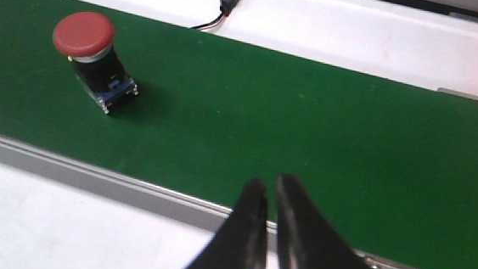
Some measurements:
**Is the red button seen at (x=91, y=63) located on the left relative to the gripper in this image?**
Yes

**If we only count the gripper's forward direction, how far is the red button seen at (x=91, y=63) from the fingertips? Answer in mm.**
~166 mm

